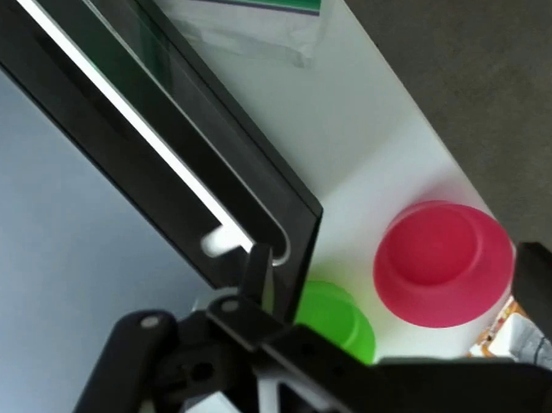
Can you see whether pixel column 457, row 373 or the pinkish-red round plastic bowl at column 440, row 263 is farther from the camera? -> pinkish-red round plastic bowl at column 440, row 263
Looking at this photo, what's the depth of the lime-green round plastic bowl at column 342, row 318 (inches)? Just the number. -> 17.9
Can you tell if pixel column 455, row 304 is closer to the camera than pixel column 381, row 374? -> Nope.
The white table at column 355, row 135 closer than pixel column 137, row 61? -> Nope.
